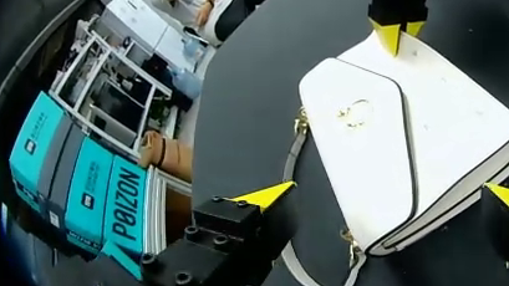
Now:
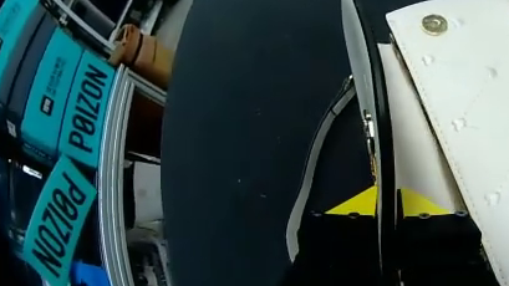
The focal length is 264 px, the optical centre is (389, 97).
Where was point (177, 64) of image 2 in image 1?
[194, 157]
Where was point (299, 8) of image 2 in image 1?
[268, 94]
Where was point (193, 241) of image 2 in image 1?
hidden
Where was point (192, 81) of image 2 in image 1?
[207, 163]
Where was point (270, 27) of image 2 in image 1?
[252, 113]
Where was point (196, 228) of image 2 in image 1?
hidden
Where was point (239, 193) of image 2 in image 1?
hidden
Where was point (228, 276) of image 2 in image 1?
out of view
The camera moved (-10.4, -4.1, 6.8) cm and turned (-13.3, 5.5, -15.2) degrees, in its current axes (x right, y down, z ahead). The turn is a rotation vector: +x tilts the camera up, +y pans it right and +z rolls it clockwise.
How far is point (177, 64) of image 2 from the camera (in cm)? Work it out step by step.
Match in image 1: (194, 157)
Lens distortion: too large to triangulate
Estimated depth ≈ 33.3 cm
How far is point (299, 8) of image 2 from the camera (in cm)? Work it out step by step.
Match in image 1: (268, 94)
Lens distortion: too large to triangulate
Estimated depth ≈ 28.7 cm
